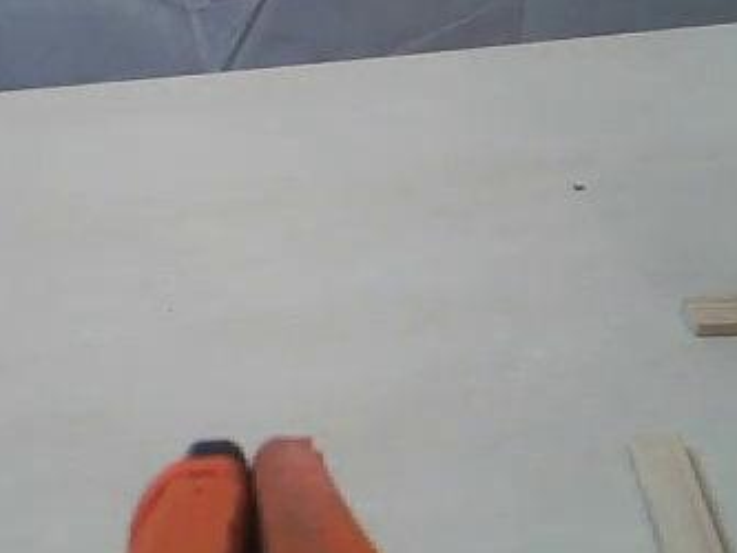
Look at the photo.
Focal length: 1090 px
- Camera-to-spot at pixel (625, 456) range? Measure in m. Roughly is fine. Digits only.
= 0.40
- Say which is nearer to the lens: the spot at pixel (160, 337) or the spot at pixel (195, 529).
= spot at pixel (195, 529)
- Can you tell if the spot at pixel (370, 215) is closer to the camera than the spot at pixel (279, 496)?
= No.
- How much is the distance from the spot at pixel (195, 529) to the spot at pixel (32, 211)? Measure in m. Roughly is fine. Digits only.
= 0.47
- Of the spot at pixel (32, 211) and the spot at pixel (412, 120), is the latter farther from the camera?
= Yes.
